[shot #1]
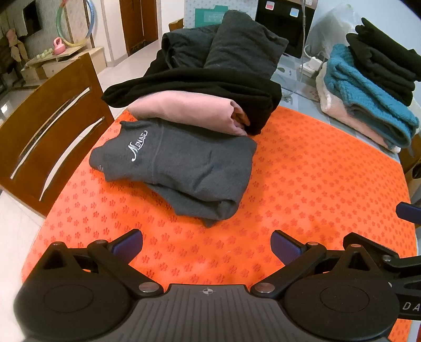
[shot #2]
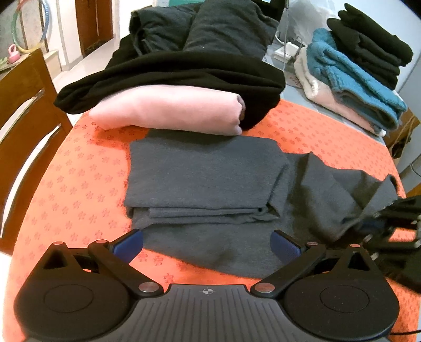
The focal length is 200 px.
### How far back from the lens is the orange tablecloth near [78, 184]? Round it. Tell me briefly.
Looks like 22 cm.

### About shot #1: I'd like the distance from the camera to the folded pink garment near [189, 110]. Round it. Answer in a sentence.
The depth is 26 cm.

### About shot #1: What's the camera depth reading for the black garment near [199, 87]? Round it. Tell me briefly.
28 cm.

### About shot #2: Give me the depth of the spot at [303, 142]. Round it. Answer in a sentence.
The camera is 33 cm from the spot at [303, 142].

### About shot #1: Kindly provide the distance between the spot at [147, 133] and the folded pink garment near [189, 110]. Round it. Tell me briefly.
Close to 8 cm.

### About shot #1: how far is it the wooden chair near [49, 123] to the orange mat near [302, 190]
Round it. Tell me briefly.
Looks like 62 cm.

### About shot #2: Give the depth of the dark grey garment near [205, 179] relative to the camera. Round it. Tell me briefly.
Maybe 20 cm.

